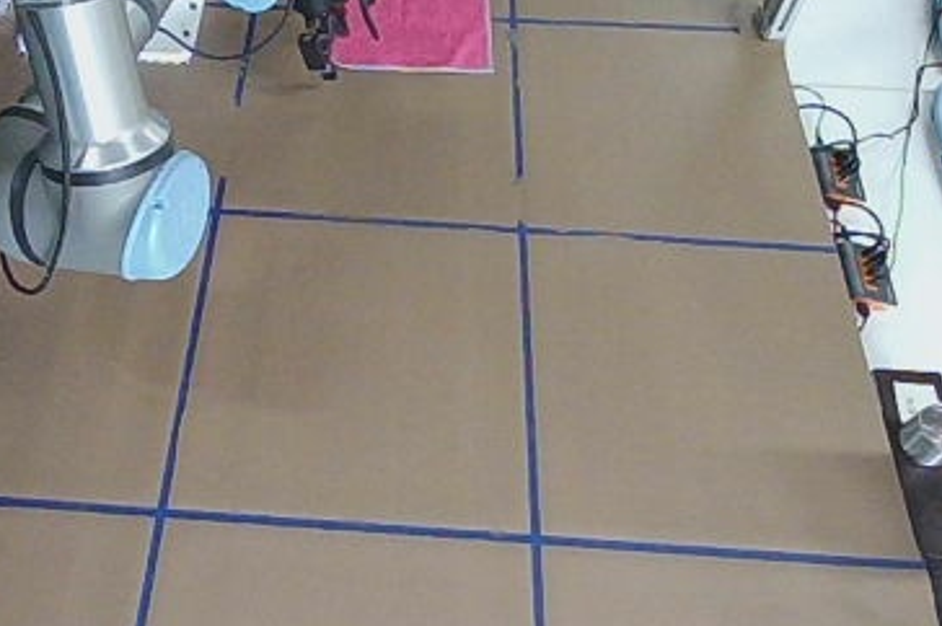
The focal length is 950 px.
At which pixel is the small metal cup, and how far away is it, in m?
(932, 435), 1.079 m
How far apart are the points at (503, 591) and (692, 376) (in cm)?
34.8
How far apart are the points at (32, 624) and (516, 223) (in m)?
0.736
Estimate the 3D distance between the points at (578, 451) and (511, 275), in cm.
23.9
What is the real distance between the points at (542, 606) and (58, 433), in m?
0.556
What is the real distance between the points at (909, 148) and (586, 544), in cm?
88.8
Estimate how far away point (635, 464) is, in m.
1.054
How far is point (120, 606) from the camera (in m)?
0.965
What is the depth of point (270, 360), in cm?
112.5
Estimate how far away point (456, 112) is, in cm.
135.1
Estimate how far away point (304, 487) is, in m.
1.037
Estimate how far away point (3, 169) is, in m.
0.856
